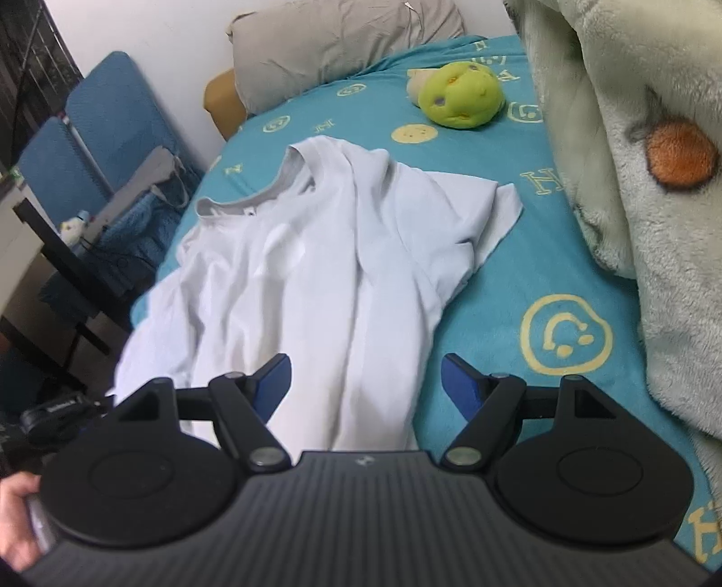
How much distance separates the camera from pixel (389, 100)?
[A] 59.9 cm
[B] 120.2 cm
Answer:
[A]
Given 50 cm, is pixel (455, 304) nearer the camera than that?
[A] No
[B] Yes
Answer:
[B]
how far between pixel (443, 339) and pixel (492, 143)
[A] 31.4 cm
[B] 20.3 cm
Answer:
[A]
